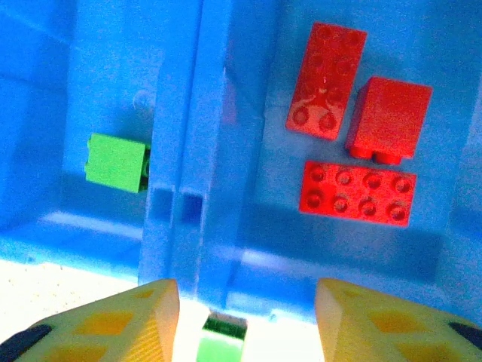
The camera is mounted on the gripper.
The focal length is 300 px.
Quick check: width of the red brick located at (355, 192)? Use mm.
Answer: Somewhere near 31mm.
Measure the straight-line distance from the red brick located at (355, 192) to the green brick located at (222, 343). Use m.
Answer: That's roughly 0.14m.
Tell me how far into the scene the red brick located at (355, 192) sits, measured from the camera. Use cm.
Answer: Approximately 17cm.
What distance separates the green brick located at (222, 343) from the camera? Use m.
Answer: Approximately 0.21m.
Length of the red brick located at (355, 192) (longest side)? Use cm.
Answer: 6cm.
